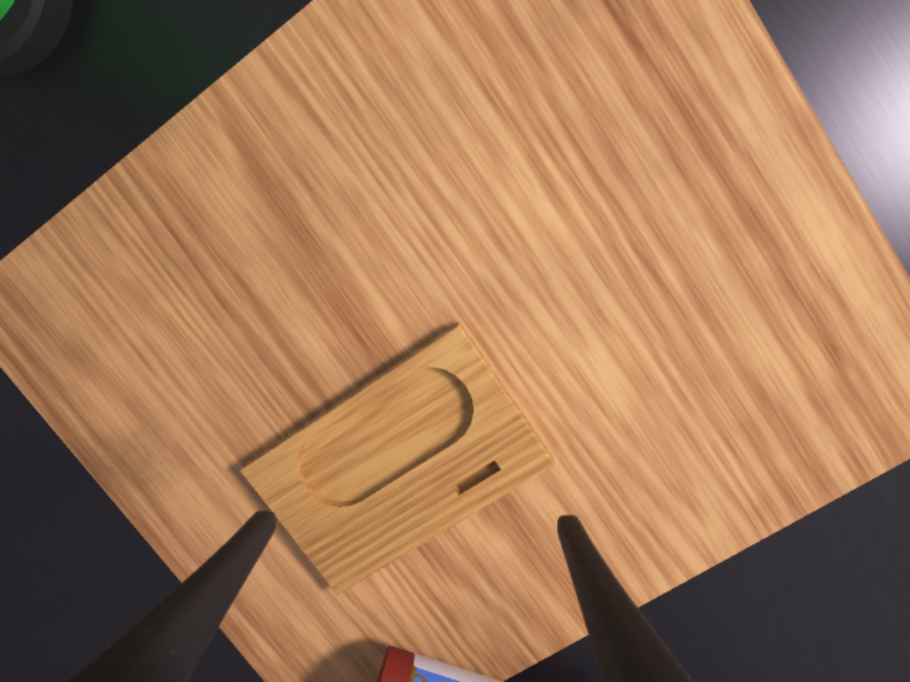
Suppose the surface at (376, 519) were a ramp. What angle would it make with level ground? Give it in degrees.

0

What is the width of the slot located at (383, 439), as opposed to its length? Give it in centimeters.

4.5

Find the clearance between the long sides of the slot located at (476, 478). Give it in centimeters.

0.6

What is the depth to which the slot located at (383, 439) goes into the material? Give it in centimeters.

0.7

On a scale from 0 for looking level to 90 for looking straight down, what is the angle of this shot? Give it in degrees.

77

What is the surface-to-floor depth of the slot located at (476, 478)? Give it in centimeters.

0.7

